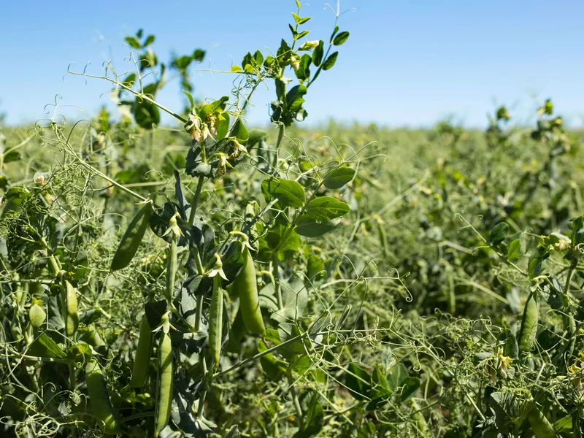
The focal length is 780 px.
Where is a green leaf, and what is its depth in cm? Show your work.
Location: (326, 209)
Endpoints: (304, 210), (350, 207)
Apparent size = √((350 − 304)² + (210 − 207)²) = 46 px
Physical size ≈ 3.3 cm
Depth = focal length × physical size / apparent size = 780 × 3.3 / 46 = 56.0 cm
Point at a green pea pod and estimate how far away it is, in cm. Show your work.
Location: (216, 321)
Endpoints: (214, 369), (217, 274)
Apparent size = √((217 − 214)² + (369 − 274)²) = 95 px
Physical size ≈ 6.2 cm
Depth = focal length × physical size / apparent size = 780 × 6.2 / 95 = 50.9 cm
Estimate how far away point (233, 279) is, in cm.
53.5
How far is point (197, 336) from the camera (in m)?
0.541
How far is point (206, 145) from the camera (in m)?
0.526
